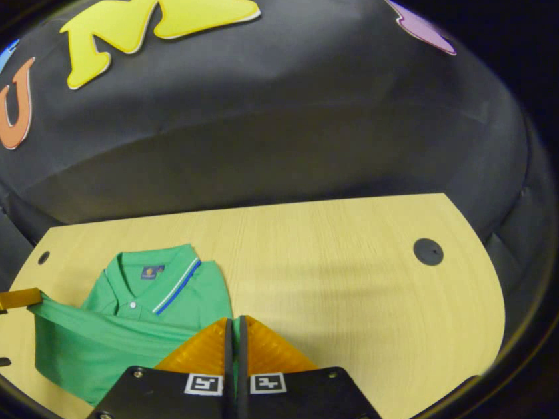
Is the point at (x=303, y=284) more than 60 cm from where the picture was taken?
nope

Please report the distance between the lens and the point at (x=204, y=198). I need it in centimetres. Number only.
38

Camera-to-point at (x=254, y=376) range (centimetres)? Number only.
6

